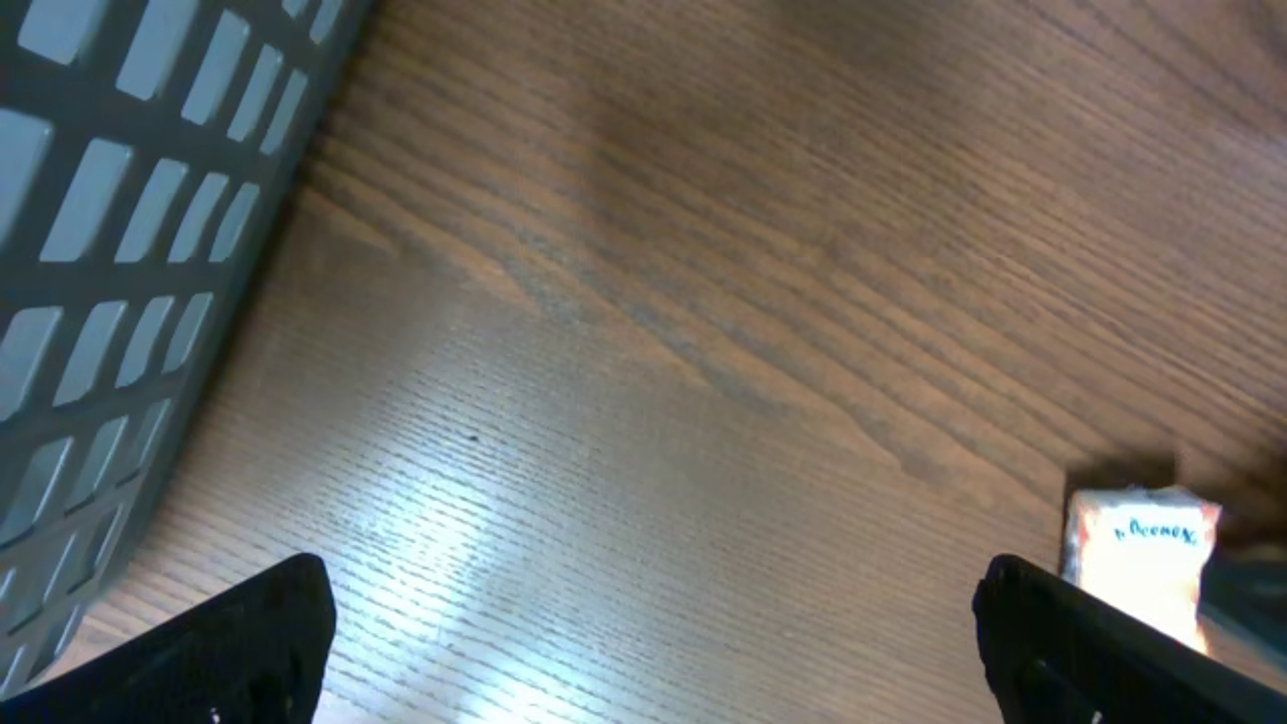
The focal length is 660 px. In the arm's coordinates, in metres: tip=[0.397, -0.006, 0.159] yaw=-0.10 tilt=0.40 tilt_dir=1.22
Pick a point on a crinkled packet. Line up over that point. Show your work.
Crinkled packet: pixel (1141, 531)
Going straight down, the gripper lands at: (601, 419)
Error right in the picture ≈ 0.219 m
Error up in the picture ≈ -0.043 m
Picture right, in the arm's axes = (cos(yaw), sin(yaw)) = (cos(-0.10), sin(-0.10)) = (0.995, -0.100)
Picture up, in the arm's axes = (-sin(yaw), cos(yaw)) = (0.100, 0.995)
Move = error right * picture right + error up * picture up = 0.219 * (0.995, -0.100) + (-0.043) * (0.100, 0.995) = (0.214, -0.065) m
Target = tip + move = (0.397, -0.006) + (0.214, -0.065) = (0.611, -0.071) m
Distance to move = sqrt(0.214^2 + (-0.065)^2) = 0.224 m
Lined up already (within 0.02 m)? 0.224 >= 0.02, so no
